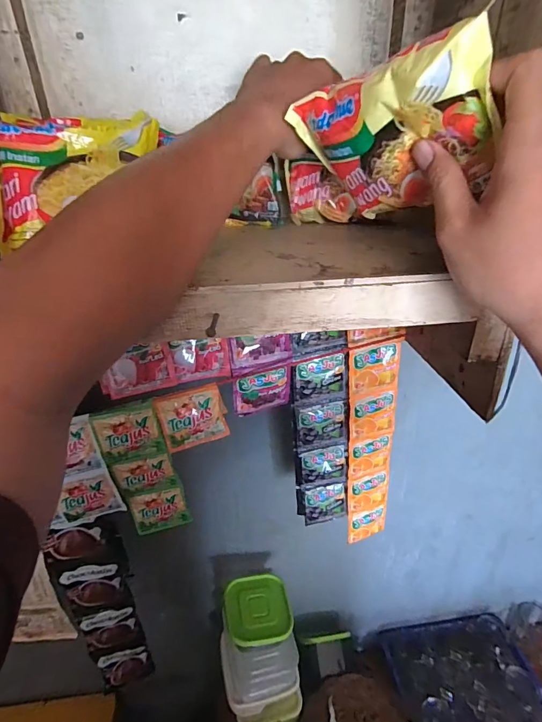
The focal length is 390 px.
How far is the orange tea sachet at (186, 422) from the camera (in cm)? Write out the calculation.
Opposite edges: (160, 427), (225, 408)
True span ~ 7.9 cm
Apparent span = sqrt((225 - 160)**2 + (427 - 408)**2) = 68 px
Distance from the camera = focal length * true span / apparent span = 390 * 7.9 / 68 = 45.3 cm
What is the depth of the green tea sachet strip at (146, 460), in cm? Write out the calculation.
Opposite edges: (119, 408), (163, 530)
True span ~ 16.2 cm
Apparent span = sqrt((163 - 119)**2 + (530 - 408)**2) = 130 px
Distance from the camera = focal length * true span / apparent span = 390 * 16.2 / 130 = 48.6 cm
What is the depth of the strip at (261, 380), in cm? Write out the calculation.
Opposite edges: (251, 336), (251, 413)
True span ~ 9.4 cm
Apparent span = 413 - 336 = 77 px
Distance from the camera = focal length * true span / apparent span = 390 * 9.4 / 77 = 47.6 cm
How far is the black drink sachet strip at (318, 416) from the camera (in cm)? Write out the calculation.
Opposite edges: (318, 332), (318, 523)
True span ~ 27.0 cm
Apparent span = 523 - 332 = 191 px
Distance from the camera = focal length * true span / apparent span = 390 * 27.0 / 191 = 55.1 cm
